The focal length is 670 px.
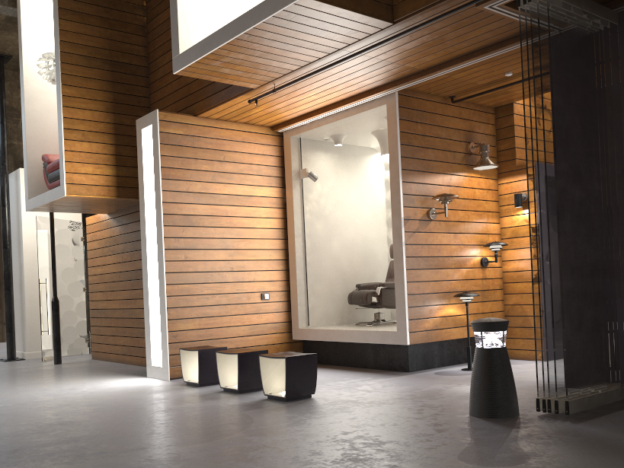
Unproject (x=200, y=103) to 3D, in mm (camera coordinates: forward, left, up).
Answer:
(7983, 1295, 1509)

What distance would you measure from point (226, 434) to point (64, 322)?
7.50 metres

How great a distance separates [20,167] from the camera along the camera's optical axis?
12.1m

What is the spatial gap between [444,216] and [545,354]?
3.11 meters

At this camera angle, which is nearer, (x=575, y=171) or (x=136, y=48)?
(x=575, y=171)

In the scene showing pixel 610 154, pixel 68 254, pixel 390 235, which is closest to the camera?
pixel 610 154

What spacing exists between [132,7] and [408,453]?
24.0 feet

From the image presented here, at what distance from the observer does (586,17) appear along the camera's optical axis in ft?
16.6

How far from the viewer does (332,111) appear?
7895 millimetres

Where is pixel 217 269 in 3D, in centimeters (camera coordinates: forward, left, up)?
(807, 113, -43)

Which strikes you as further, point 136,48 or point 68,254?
point 68,254

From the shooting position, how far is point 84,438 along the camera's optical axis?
456 centimetres

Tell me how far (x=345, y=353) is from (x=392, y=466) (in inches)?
182

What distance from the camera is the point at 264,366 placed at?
600 centimetres

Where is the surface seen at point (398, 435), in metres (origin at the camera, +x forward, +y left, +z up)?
(4.22, -0.55, -1.29)

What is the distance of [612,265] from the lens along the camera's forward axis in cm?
503

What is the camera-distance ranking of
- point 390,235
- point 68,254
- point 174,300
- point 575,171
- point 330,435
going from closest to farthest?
point 330,435 < point 575,171 < point 174,300 < point 390,235 < point 68,254

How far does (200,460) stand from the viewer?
12.5 ft

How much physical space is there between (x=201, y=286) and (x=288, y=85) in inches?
102

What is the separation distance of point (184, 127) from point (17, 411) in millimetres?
3693

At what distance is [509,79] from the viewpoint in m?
7.21

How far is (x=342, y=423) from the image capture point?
4686 mm

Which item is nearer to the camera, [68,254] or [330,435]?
[330,435]
